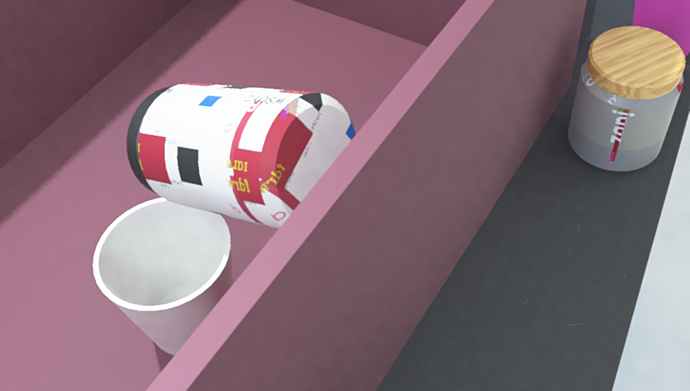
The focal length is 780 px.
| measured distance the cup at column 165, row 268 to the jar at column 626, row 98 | 36 cm |
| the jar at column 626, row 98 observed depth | 56 cm |
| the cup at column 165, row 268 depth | 57 cm |
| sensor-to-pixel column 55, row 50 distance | 68 cm |
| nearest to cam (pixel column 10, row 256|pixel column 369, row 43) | Pixel column 10, row 256 |
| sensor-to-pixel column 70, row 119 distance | 71 cm |
